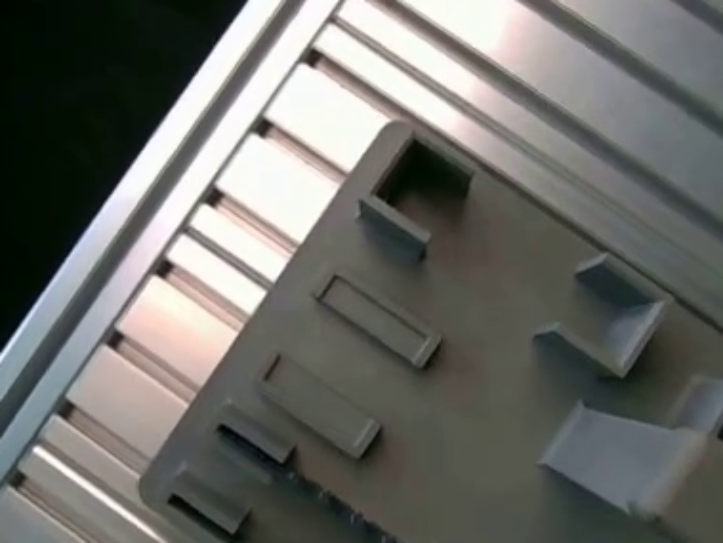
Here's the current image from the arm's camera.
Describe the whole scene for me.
A flat board with rounded corners and several raised brackets and rectangular frames lies at an angle on a shiny, grooved surface. Part of a pale object shows at the lower right edge. The area beyond the surface at the upper left is black.
Based on this photo, what's the distance between the point at (206, 80) and the holder plate at (483, 341)? (in centimeters) Just the number.
17.5
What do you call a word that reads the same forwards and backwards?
A palindrome
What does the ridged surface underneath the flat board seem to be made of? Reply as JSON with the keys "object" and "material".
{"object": "ridged surface", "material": "metal"}
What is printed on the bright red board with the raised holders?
The board is grey, not red.
